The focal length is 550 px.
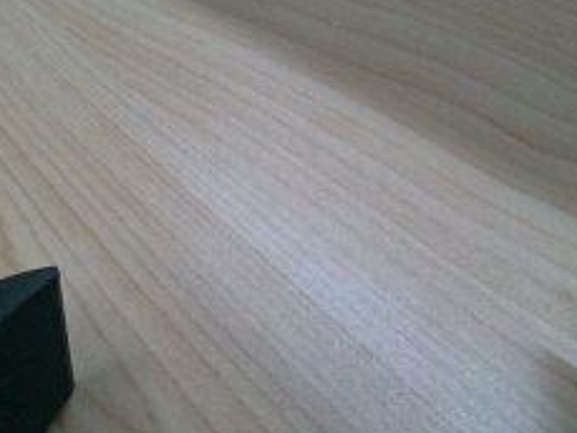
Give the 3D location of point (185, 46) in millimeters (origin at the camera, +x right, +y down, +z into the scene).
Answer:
(-40, -66, 215)

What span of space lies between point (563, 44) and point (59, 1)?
0.209 meters

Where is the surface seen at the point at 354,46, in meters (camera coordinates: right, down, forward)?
(0.026, -0.066, 0.218)

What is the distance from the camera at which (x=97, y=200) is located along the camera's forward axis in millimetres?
160

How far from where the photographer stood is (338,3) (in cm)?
24.0

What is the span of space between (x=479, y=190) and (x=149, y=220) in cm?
9.7

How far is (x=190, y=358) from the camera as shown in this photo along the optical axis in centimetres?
12.6

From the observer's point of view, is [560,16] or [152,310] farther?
[560,16]

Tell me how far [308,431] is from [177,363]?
0.111 ft

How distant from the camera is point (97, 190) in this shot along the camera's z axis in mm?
163

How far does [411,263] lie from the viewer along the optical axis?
0.146 metres

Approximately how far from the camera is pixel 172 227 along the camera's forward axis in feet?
0.502

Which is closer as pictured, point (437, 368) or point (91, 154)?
point (437, 368)

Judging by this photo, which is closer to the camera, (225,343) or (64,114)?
(225,343)

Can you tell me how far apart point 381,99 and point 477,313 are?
3.50 inches

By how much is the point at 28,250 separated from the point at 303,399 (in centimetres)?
8.5

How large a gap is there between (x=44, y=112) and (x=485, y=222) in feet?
0.483

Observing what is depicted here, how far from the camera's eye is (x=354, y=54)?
214 millimetres

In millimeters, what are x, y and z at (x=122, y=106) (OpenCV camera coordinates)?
(-57, -37, 189)

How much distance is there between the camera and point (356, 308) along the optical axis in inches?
5.36

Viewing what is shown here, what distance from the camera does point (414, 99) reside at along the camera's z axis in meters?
0.195
